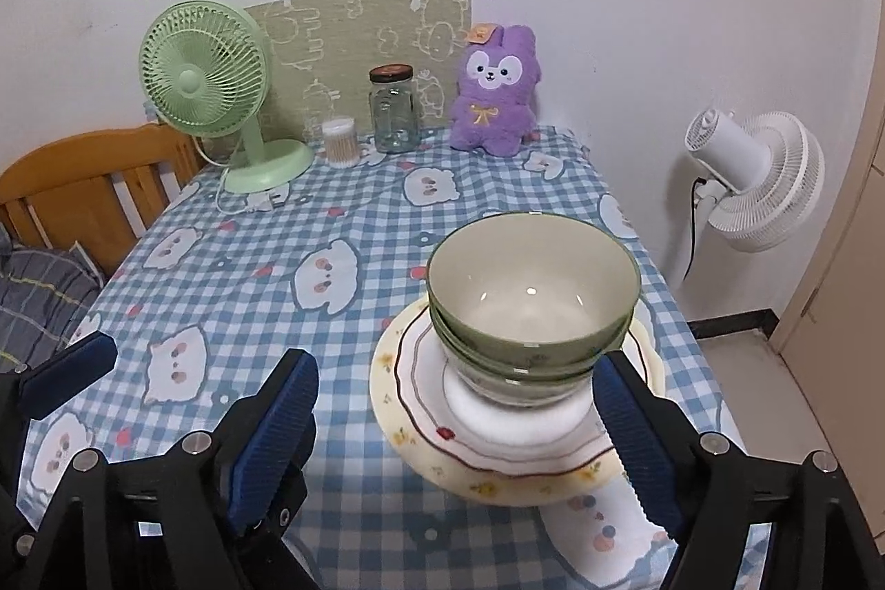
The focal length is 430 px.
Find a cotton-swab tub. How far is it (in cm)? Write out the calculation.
Position in the image: (340, 140)
Opposite edges: (336, 117), (346, 167)
Apparent span = sqrt((346 - 336)^2 + (167 - 117)^2) = 51 px
Real span ≈ 8.3 cm
Depth = focal length * real span / apparent span = 430 * 8.3 / 51 = 70.0 cm
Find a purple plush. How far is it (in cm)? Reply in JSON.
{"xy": [496, 88], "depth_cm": 63.0}
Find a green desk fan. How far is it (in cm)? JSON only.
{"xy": [209, 88], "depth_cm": 48.1}
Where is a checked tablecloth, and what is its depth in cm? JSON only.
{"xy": [293, 225], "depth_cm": 53.9}
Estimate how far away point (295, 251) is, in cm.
49.1
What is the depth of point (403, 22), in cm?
65.7
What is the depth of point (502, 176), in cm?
60.1
